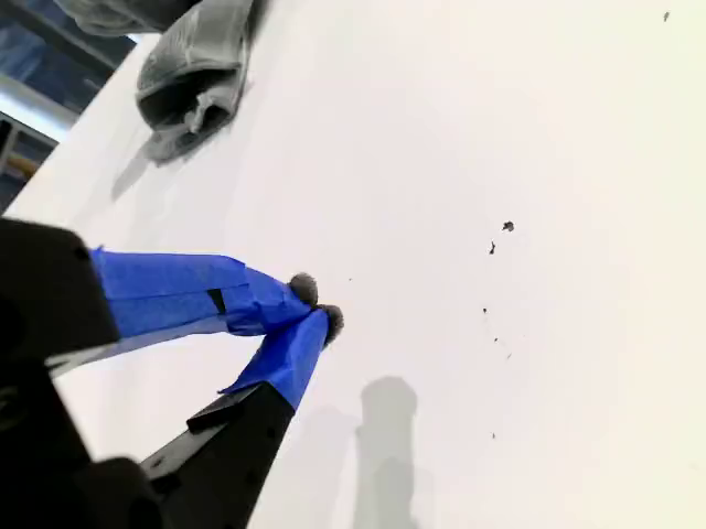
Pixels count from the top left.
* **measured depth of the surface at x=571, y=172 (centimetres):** 17
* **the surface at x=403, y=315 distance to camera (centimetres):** 18
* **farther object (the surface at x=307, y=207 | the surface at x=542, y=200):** surface at x=307, y=207
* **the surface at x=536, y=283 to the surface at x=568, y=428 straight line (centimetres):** 4
